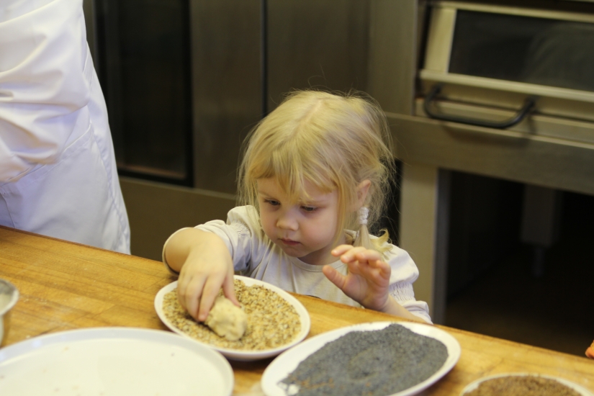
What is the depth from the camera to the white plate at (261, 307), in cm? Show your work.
Opposite edges: (173, 281), (299, 342)
Real size parallel to the image plane: about 20.1 cm
Apparent size = sqrt((299 - 173)^2 + (342 - 281)^2) = 140 px
Focal length: about 1300 px
Distance from the camera = focal length * real size / apparent size = 1300 * 20.1 / 140 = 186.6 cm
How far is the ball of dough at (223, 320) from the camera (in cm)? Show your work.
Opposite edges: (211, 308), (244, 332)
Real size parallel to the image plane: about 5.9 cm
Apparent size = sqrt((244 - 211)^2 + (332 - 308)^2) = 41 px
Distance from the camera = focal length * real size / apparent size = 1300 * 5.9 / 41 = 187.1 cm
